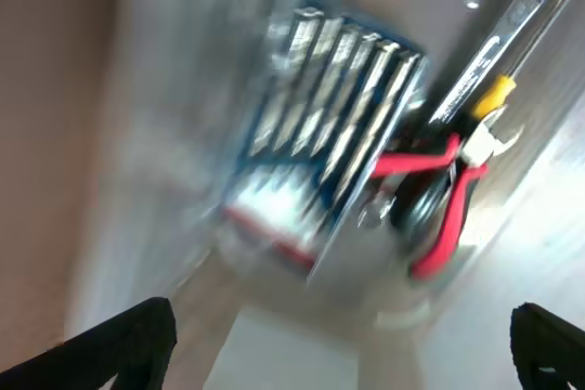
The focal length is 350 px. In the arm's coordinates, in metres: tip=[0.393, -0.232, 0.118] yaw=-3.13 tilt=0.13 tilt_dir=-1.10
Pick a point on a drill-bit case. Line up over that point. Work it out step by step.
Drill-bit case: pixel (321, 134)
Where the gripper would land: (354, 187)
Error right in the picture: about -0.020 m
Error up in the picture: about 0.029 m
Picture right, in the arm's axes = (cos(yaw), sin(yaw)) = (cos(-3.13), sin(-3.13)) = (-1.000, -0.012)
Picture up, in the arm's axes = (-sin(yaw), cos(yaw)) = (0.012, -1.000)
Move = error right * picture right + error up * picture up = -0.020 * (-1.000, -0.012) + 0.029 * (0.012, -1.000) = (0.020, -0.029) m
New position = tip + move = (0.393, -0.232) + (0.020, -0.029) = (0.413, -0.261) m
Distance to move = sqrt(0.020^2 + (-0.029)^2) = 0.035 m
Lined up to begin with (within 0.02 m)? 0.035 >= 0.02, so no
